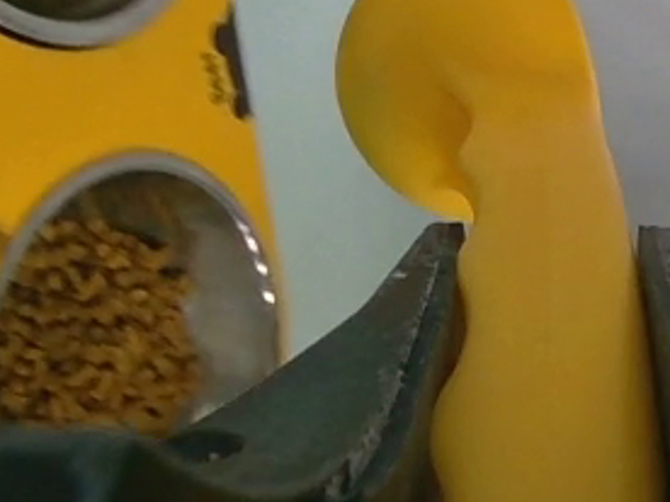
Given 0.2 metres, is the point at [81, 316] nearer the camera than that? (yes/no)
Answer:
no
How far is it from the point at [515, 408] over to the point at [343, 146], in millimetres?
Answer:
440
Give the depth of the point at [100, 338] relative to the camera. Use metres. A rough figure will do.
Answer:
0.38
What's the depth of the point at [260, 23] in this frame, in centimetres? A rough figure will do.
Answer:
49
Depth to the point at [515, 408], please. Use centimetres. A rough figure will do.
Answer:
11
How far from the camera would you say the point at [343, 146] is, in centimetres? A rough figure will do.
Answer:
55
